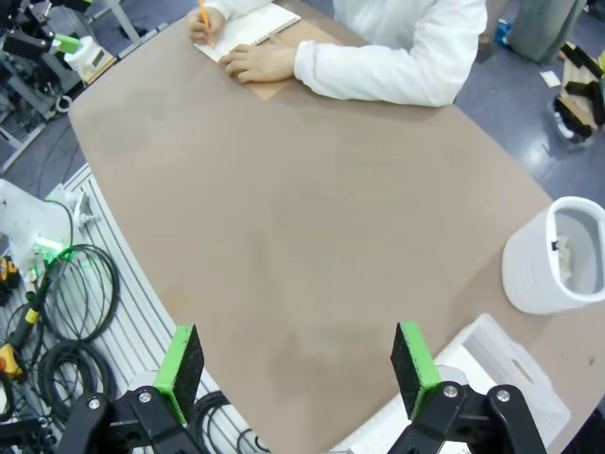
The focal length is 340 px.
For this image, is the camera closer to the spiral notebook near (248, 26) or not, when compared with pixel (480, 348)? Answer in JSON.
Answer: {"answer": false}
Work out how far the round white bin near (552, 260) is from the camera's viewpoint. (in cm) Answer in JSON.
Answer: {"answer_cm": 32.3}
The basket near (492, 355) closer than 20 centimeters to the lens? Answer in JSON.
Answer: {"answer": false}
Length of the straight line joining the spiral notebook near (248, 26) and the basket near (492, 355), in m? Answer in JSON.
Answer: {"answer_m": 0.775}
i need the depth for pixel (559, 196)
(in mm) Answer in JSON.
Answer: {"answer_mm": 1381}
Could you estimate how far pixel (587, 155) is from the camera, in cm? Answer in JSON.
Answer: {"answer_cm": 141.9}
